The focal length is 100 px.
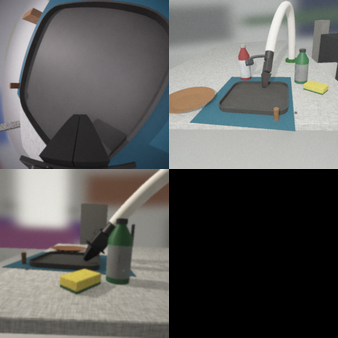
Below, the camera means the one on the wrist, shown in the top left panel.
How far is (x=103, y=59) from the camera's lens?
0.361 feet

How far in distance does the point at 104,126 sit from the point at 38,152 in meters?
0.264

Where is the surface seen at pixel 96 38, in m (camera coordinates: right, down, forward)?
(0.016, -0.061, 0.115)

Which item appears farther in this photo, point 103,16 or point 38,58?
point 38,58

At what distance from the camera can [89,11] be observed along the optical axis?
12.1cm

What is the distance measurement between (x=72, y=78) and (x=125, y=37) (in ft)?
0.294

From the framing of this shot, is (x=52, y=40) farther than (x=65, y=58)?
Yes

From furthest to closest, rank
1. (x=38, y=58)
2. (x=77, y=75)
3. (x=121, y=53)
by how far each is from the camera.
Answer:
(x=38, y=58) → (x=77, y=75) → (x=121, y=53)

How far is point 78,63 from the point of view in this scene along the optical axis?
0.424 ft

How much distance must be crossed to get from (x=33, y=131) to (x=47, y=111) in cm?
12.1

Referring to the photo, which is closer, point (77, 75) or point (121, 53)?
point (121, 53)

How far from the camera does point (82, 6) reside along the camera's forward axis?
0.124 meters

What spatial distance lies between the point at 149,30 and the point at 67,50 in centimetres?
12.0

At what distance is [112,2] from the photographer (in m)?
0.086

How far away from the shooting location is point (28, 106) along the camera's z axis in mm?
219

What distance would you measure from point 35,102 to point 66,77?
0.111 meters

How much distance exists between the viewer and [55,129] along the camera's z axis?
15.8 centimetres

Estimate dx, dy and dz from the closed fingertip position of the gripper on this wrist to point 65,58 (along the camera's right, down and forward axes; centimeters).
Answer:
(-2.5, -8.3, 2.9)

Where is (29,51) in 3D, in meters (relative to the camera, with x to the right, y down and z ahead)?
(-0.134, -0.079, 0.197)

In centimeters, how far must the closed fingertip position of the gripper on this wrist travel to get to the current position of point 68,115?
3.1

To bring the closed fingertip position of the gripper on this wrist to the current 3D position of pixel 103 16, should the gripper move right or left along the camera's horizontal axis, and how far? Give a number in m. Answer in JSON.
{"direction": "right", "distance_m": 0.031}

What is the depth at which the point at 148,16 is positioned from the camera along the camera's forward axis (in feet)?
0.243

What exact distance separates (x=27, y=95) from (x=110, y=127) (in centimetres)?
21.7

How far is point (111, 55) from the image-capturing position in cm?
10.4

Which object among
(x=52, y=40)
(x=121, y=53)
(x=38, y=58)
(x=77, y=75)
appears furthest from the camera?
(x=38, y=58)

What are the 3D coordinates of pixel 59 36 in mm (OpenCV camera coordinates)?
(-46, -87, 155)

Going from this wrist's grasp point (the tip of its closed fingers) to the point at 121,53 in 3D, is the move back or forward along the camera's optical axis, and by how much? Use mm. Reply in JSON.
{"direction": "back", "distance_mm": 17}
